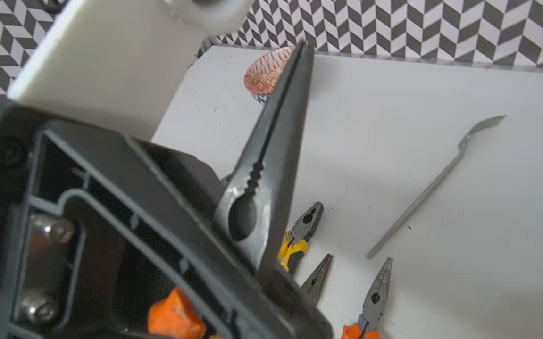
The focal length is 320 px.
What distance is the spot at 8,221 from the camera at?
72 mm.
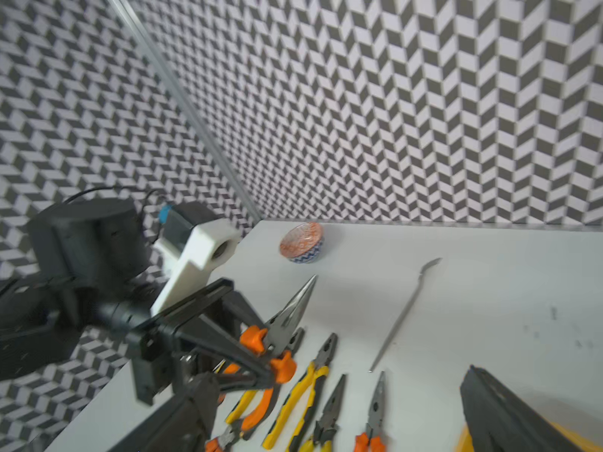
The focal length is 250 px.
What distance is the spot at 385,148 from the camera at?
489 mm.
